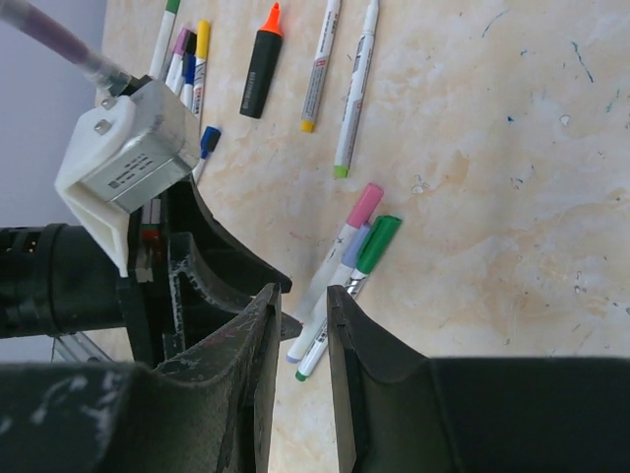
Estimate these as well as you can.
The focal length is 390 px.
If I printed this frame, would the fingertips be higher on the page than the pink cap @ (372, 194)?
no
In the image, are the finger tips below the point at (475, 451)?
no
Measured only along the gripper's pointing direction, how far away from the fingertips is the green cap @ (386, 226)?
about 0.083 metres
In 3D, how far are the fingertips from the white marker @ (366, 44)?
about 0.199 metres
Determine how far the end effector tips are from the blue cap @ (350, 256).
about 0.117 metres
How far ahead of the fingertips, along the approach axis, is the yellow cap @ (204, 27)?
about 0.368 metres
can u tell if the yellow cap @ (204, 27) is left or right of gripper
left
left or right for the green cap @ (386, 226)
right
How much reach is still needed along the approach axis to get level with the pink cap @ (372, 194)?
about 0.107 metres
